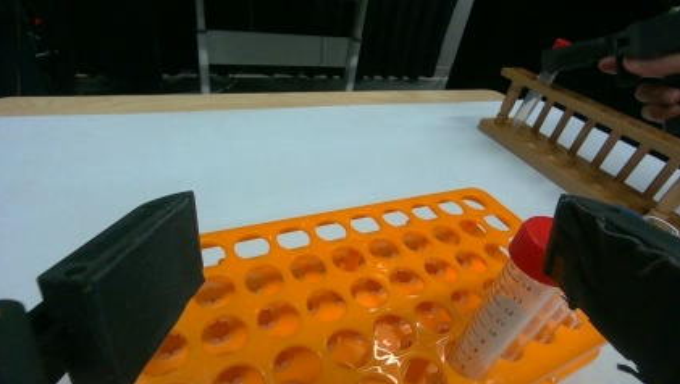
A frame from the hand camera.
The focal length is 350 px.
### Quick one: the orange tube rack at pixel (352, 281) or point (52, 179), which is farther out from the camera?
Point (52, 179).

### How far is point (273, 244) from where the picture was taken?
18.5 centimetres.

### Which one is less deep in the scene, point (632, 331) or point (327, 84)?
Point (632, 331).

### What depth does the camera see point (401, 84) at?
262.5 centimetres.

